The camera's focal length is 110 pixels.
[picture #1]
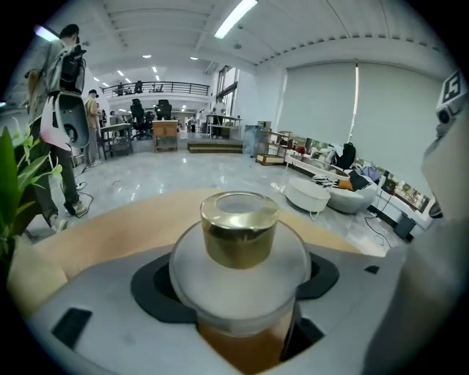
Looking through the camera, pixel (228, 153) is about 276 cm away.
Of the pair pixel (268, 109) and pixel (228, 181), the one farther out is pixel (268, 109).
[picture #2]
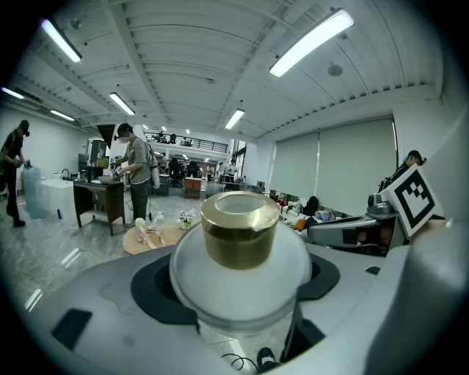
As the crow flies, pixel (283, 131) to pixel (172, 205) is 389 cm.
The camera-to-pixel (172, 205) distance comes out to 289 cm.
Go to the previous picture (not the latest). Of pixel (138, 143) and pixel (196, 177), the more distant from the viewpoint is pixel (138, 143).
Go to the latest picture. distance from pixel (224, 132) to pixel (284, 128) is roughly 227 cm
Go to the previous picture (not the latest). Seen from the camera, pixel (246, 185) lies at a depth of 127 cm.
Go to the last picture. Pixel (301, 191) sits 272 cm from the camera.
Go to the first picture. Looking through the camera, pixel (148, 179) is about 111 cm away.
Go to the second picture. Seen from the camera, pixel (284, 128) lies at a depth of 297 cm.
